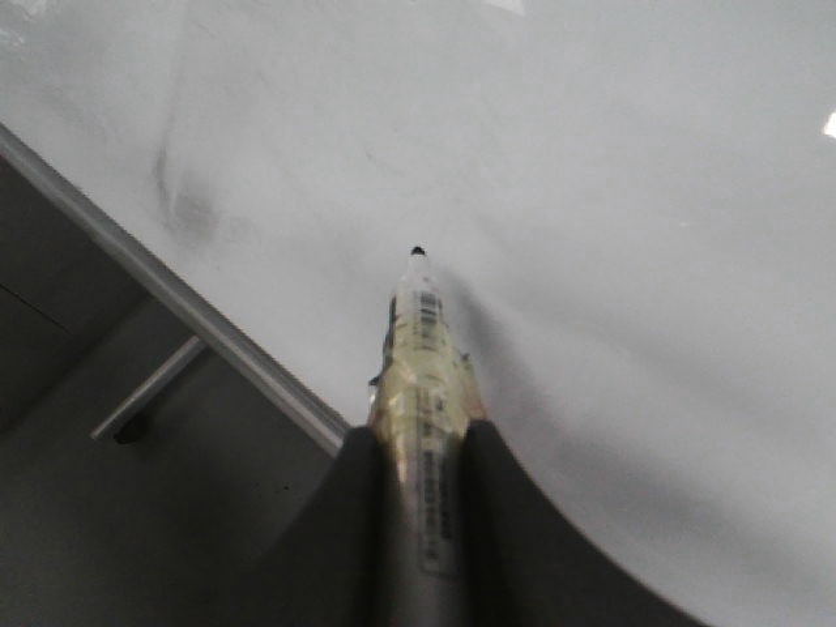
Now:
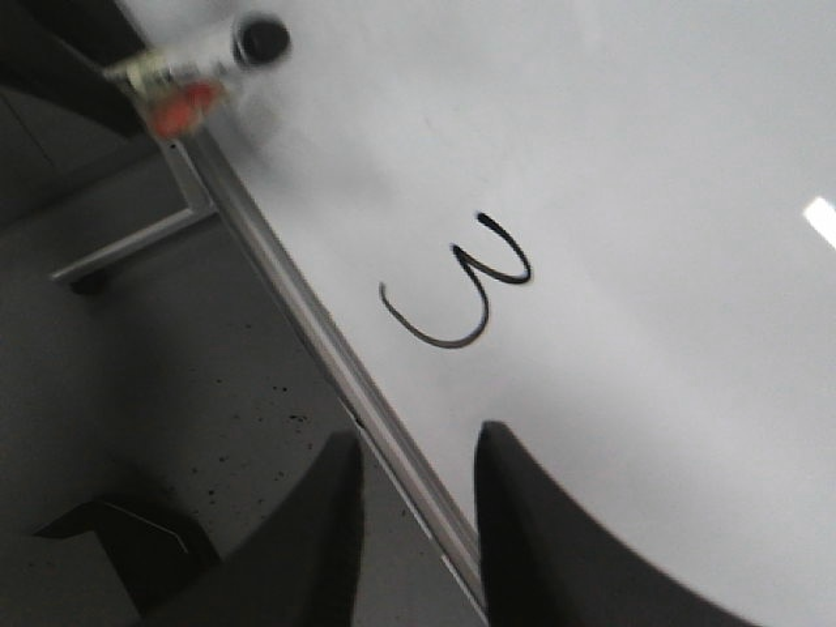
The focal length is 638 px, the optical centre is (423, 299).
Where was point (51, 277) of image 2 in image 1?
[93, 436]
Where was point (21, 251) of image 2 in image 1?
[59, 419]
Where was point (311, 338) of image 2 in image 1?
[327, 447]
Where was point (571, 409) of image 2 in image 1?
[665, 450]
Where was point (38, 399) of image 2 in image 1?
[115, 562]
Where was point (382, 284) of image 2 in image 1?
hidden
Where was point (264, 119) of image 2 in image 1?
[200, 217]
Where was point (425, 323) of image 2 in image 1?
hidden
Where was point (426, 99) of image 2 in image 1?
[359, 130]
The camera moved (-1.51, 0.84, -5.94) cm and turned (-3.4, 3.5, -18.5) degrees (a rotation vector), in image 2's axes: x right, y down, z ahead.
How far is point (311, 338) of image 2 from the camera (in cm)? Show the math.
In image 1: (327, 447)
Lens distortion: small
Corrected for the turn = (327, 447) rotated by (3.4, -3.5, 18.5) degrees = (252, 366)
Shift in x = 252 - 311 = -59 px
Pixels from centre = 252 - 423 = -171 px
Depth = (focal length * move right - pixels from centre * move ahead) / shift = (638 * (-1.51) - (-171) * (-5.94)) / (-59) = (-963.38 - 1015.74) / (-59) = -1979.12 / (-59) = 33.5 cm
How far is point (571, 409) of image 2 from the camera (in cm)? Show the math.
In image 1: (665, 450)
Lens distortion: small
Corrected for the turn = (665, 450) rotated by (3.4, -3.5, 18.5) degrees = (567, 469)
Shift in y = 469 - 409 = 60 px
Pixels from centre = 469 - 299 = 170 px
Depth = (focal length * move down - pixels from centre * move ahead) / shift = (638 * 0.84 - 170 * (-5.94)) / 60 = (535.92 - (-1009.8)) / 60 = 1545.72 / 60 = 25.8 cm
